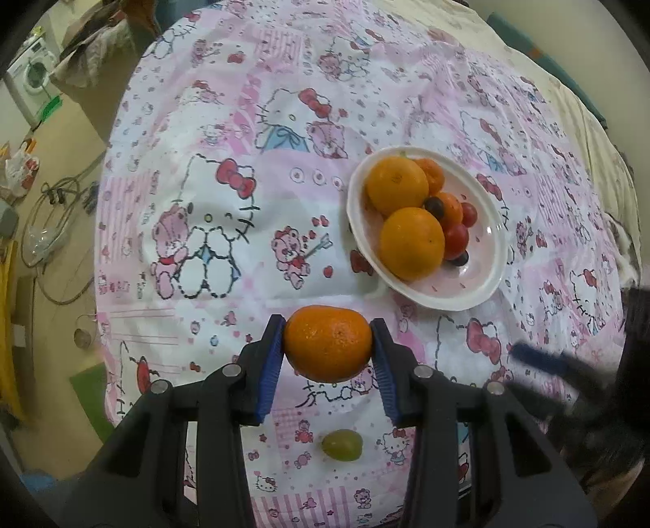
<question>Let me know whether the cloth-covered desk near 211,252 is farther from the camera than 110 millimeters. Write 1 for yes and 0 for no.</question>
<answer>1</answer>
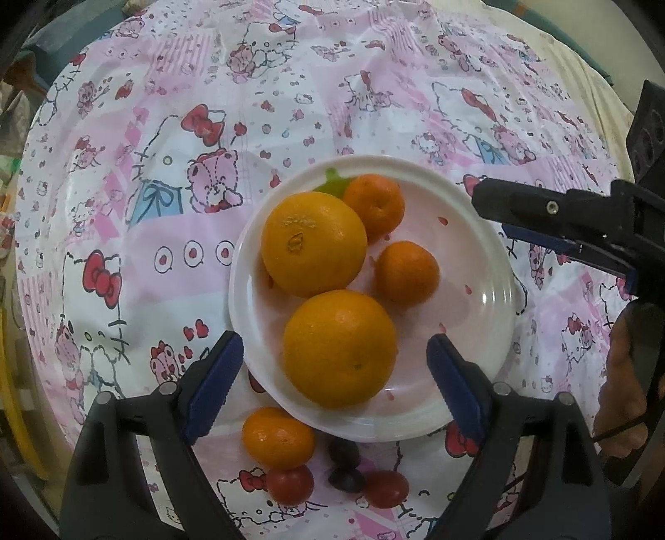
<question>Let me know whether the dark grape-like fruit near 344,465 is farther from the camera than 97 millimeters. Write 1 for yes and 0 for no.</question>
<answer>1</answer>
